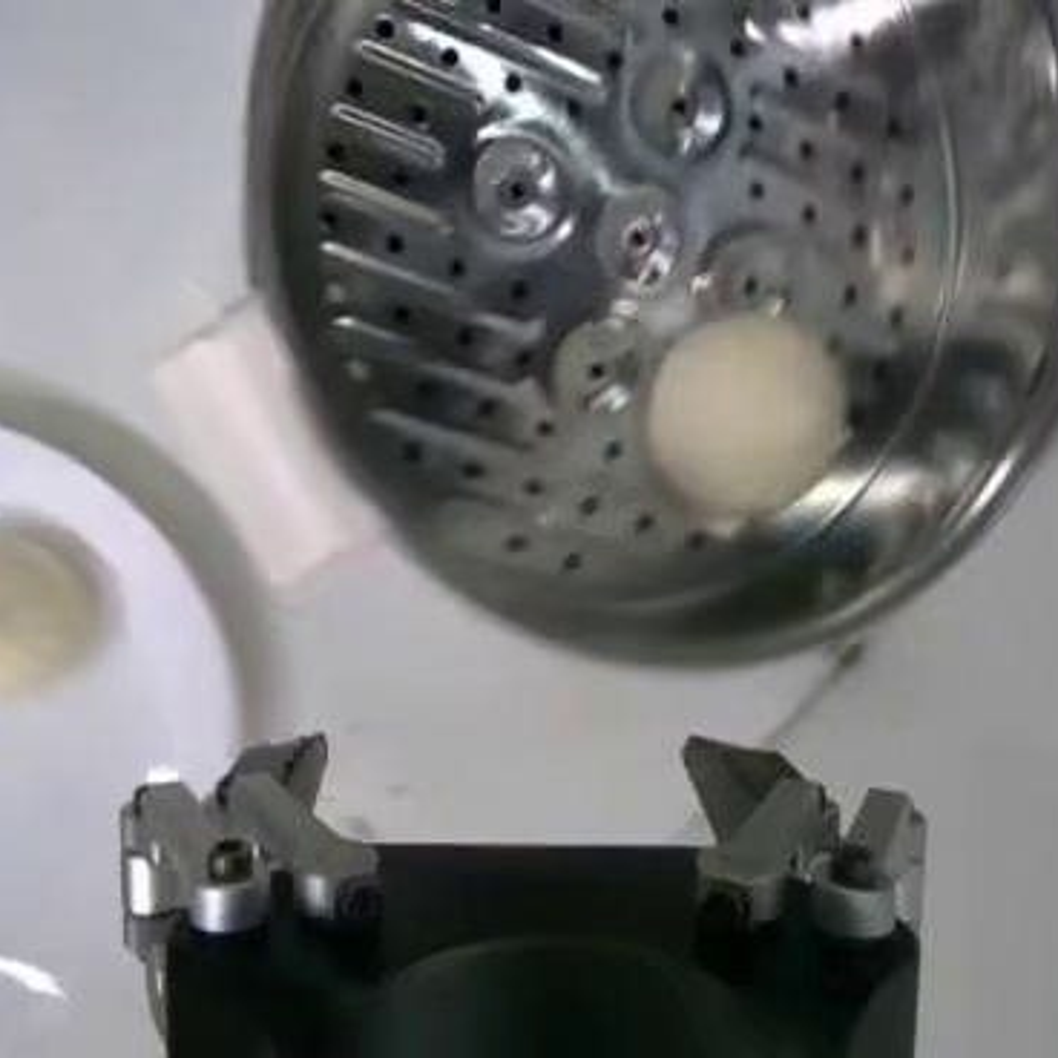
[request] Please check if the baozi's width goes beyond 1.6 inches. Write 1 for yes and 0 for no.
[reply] 1
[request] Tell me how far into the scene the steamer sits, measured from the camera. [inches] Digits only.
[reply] 13.9
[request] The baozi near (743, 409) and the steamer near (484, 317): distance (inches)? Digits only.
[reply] 4.0
